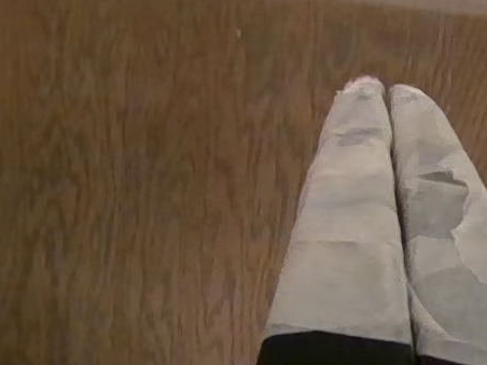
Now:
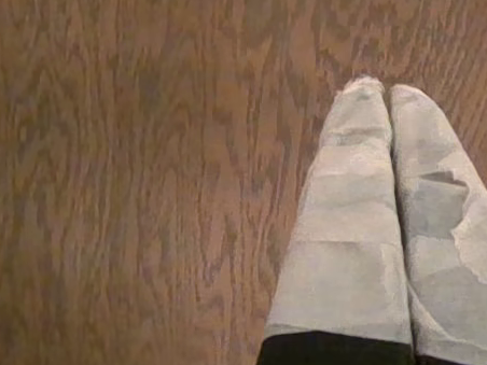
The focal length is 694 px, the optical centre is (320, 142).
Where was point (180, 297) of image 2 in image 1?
[181, 340]
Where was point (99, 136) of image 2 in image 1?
[107, 185]
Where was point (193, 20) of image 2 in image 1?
[197, 78]
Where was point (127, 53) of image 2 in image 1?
[135, 107]
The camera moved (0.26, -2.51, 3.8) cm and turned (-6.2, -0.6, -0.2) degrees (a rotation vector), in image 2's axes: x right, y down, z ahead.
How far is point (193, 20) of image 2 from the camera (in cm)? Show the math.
In image 1: (197, 78)
Lens distortion: small
Without the rotation = (197, 78) rotated by (6.2, 0.6, 0.2) degrees = (203, 1)
Parallax in y = 1 - 20 = -19 px
Pixels from centre = 1 - 142 = -141 px
Depth = (focal length * move down - pixels from centre * move ahead) / parallax = (694 * (-2.51) - (-141) * 3.8) / (-19) = (-1741.94 - (-535.8)) / (-19) = -1206.14 / (-19) = 63.5 cm
